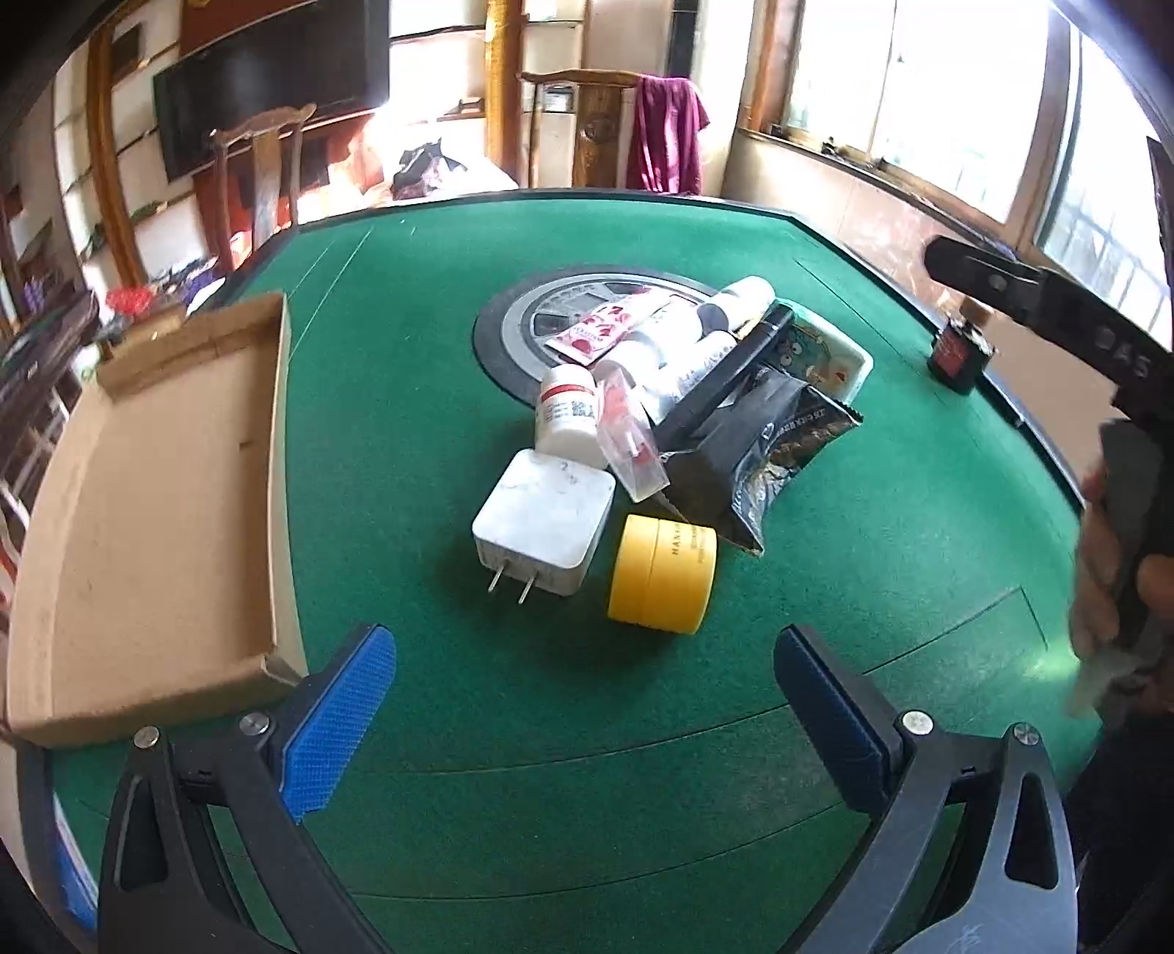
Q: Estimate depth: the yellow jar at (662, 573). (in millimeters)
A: 143 mm, roughly.
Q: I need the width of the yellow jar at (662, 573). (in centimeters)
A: Around 3.3 cm across.
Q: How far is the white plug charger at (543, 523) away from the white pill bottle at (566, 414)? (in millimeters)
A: ~52 mm
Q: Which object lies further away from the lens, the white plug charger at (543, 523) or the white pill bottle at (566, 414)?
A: It would be the white pill bottle.
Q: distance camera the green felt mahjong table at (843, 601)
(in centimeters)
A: Close to 17.9 cm.
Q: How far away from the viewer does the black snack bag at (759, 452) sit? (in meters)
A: It's roughly 0.185 m from the lens.
